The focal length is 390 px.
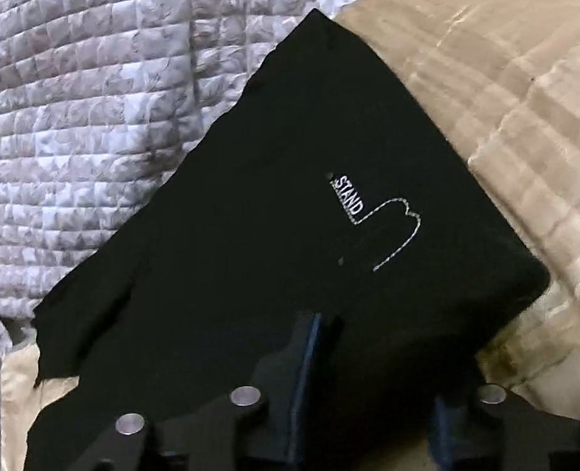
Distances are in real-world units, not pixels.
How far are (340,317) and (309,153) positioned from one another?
10.4cm

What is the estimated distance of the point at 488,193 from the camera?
12.2 centimetres

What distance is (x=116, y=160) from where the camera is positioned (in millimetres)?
433

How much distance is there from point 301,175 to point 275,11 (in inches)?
11.10

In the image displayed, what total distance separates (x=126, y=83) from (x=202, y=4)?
0.119 metres

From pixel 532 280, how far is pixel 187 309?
0.582 ft

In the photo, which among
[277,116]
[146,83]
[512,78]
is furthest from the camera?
[146,83]

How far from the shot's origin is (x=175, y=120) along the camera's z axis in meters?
0.412

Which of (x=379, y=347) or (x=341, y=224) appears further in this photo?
(x=341, y=224)

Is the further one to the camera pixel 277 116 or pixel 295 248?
pixel 277 116

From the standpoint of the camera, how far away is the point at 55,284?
1.696 feet

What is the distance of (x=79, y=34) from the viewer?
0.351m

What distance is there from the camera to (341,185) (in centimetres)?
17.2

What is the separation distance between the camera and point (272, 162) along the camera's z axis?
22.6cm

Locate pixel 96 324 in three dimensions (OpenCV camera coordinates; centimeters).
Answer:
(-19.1, 8.5, 33.6)

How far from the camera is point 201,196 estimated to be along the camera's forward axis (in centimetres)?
27.4

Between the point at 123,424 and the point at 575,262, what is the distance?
0.402ft

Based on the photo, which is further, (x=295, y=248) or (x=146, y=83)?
(x=146, y=83)

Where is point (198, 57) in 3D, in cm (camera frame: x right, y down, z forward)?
(-10.7, -19.0, 38.2)

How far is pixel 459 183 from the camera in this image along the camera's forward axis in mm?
129

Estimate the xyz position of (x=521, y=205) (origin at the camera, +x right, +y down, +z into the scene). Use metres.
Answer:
(0.074, -0.010, 0.109)

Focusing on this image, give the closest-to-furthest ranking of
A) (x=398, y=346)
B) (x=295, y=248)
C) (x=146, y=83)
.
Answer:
(x=398, y=346), (x=295, y=248), (x=146, y=83)

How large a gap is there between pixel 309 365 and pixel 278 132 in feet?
0.571
